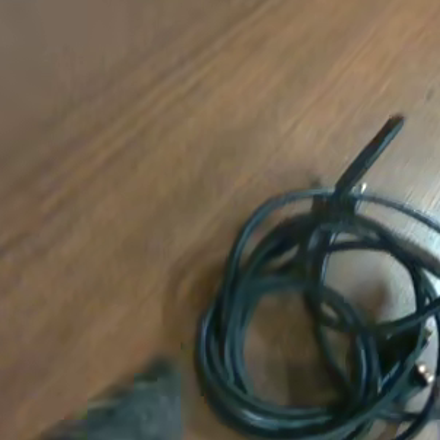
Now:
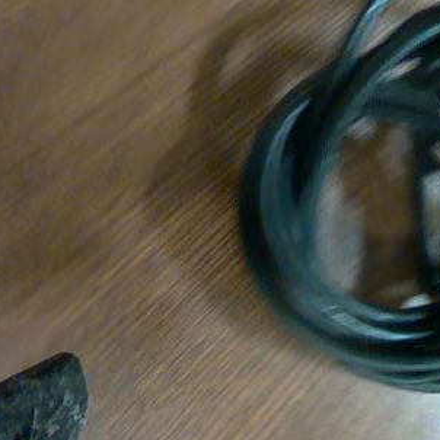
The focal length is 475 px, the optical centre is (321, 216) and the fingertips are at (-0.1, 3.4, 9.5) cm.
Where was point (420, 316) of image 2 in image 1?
[324, 407]
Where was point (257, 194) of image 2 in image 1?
[202, 357]
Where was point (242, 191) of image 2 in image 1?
[198, 357]
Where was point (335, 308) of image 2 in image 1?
[266, 415]
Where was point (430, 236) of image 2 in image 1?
[335, 357]
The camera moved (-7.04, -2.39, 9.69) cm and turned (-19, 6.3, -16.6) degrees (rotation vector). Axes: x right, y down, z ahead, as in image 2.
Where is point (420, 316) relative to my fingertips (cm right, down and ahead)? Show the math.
In image 1: (324, 407)
Lens distortion: small
With the camera's turn undone = (324, 407) rotated by (19, -6.3, 16.6) degrees = (244, 229)
Shift in x = 244 - 420 = -176 px
Pixels from centre = 244 - 321 = -77 px
Depth = (focal length × move right - pixels from centre × move ahead) / shift = (475 × (-7.04) - (-77) × 9.69) / (-176) = (-3344 - (-746.13)) / (-176) = -2597.87 / (-176) = 14.8 cm
Right of the camera = (x - centre x) × depth / focal length = (420 - 321) × 14.8 / 475 = 3.1 cm
Down from the camera = (y - centre y) × depth / focal length = (316 - 216) × 14.8 / 475 = 3.1 cm
Offset = (right, down, depth) - fingertips = (3.1, 3.1, 14.8) - (-0.1, 3.4, 9.5) = (3.2, -0.3, 5.3) cm
Between the fingers? no
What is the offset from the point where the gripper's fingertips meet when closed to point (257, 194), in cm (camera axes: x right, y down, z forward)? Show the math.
In image 1: (202, 357)
Lens distortion: small
With the camera's turn undone = (202, 357) rotated by (19, -6.3, 16.6) degrees = (136, 152)
Shift in x = 136 - 257 = -121 px
Pixels from centre = 136 - 321 = -185 px
Depth = (focal length × move right - pixels from centre × move ahead) / shift = (475 × (-7.04) - (-185) × 9.69) / (-121) = (-3344 - (-1792.65)) / (-121) = -1551.35 / (-121) = 12.8 cm
Right of the camera = (x - centre x) × depth / focal length = (257 - 321) × 12.8 / 475 = -1.7 cm
Down from the camera = (y - centre y) × depth / focal length = (194 - 216) × 12.8 / 475 = -0.6 cm
Offset = (right, down, depth) - fingertips = (-1.7, -0.6, 12.8) - (-0.1, 3.4, 9.5) = (-1.6, -4.0, 3.3) cm
Between the fingers? no
